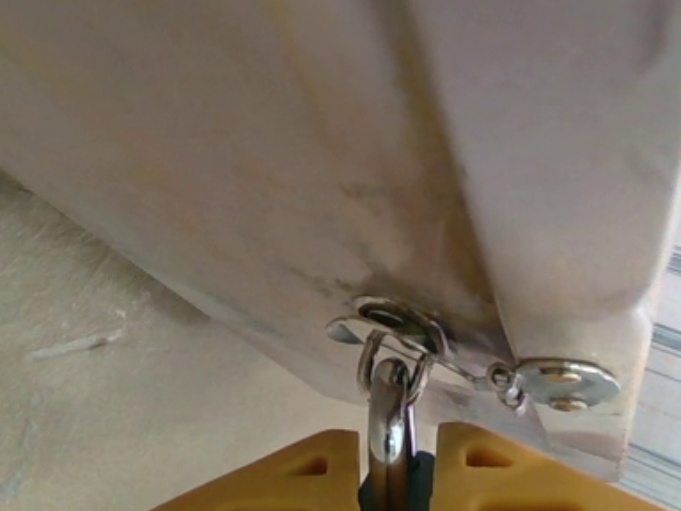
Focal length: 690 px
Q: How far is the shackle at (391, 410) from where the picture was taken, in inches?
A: 3.2in.
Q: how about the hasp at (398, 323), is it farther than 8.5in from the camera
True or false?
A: False.
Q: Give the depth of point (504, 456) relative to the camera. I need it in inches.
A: 3.2in.
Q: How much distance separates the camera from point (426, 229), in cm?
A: 6.7cm.
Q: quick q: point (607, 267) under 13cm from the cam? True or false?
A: True.
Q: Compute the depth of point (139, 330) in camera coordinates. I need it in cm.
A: 17.5cm.
